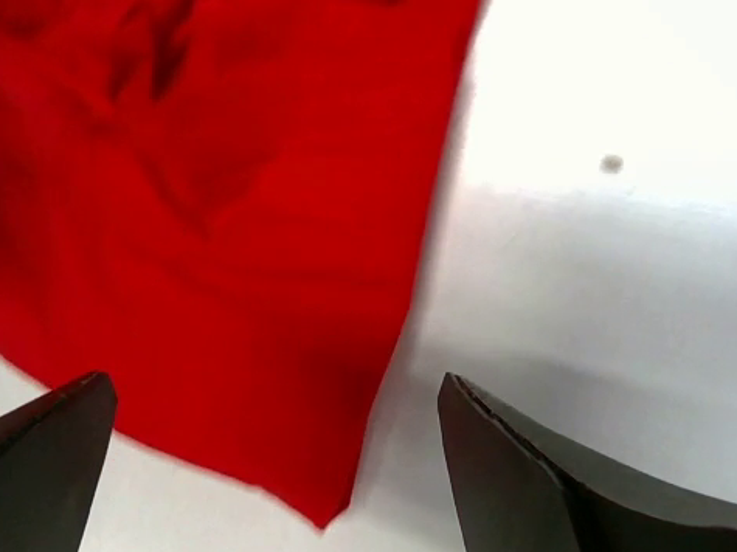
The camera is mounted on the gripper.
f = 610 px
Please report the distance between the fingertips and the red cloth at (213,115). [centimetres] Around 14.8 cm.
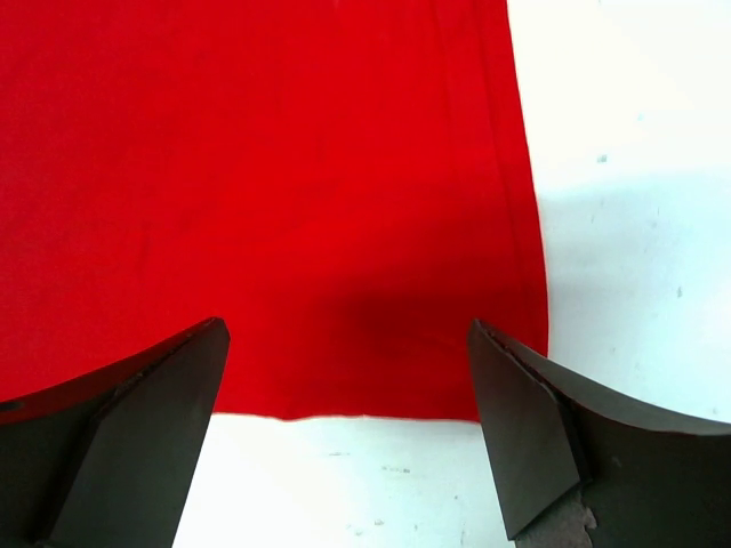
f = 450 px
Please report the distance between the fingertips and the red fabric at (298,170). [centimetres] Around 10.4 cm.
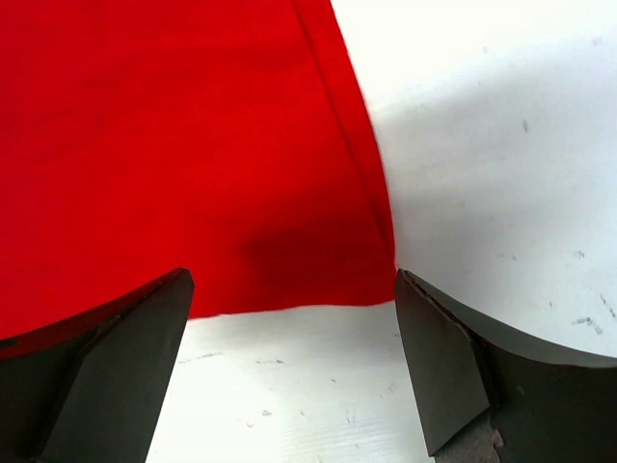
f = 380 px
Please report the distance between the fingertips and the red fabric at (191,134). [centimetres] Around 8.3 cm.
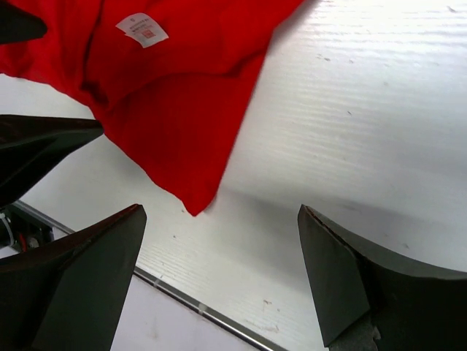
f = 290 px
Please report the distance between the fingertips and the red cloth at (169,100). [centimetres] Around 12.7 cm.
